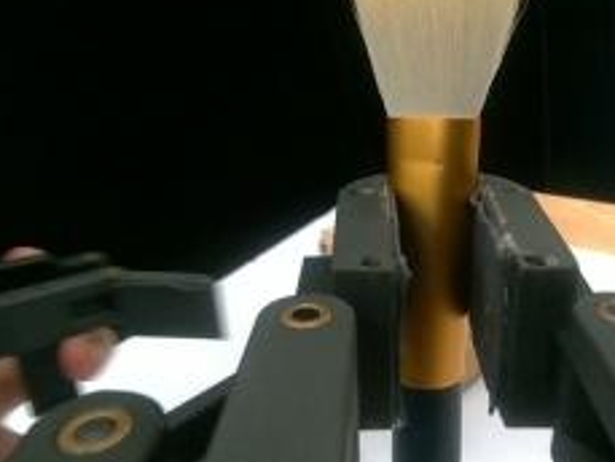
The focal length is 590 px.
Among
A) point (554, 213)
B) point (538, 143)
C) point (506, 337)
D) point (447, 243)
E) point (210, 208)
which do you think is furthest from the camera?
point (538, 143)

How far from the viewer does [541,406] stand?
7.9 cm

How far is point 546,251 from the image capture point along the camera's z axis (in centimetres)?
7.7

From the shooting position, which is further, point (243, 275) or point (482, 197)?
point (243, 275)

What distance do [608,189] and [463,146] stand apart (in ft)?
5.335

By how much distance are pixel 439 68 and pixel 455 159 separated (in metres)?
0.016

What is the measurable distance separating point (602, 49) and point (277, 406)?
154.6cm

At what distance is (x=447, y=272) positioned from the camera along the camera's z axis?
10.1cm

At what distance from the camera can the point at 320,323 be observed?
0.219 ft

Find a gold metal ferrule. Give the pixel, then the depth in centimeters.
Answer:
[433,245], 10.0 centimeters

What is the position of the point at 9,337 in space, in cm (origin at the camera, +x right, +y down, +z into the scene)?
(-9.3, 3.4, 19.9)

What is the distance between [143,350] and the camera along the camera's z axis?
1.534 ft

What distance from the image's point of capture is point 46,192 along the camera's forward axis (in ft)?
2.674

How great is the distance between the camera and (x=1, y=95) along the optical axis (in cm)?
77.4

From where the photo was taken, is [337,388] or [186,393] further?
[186,393]

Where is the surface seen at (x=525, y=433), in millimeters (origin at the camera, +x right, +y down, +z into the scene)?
(110, 102, 280)

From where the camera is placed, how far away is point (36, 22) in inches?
30.71

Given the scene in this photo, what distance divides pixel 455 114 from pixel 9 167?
796 millimetres
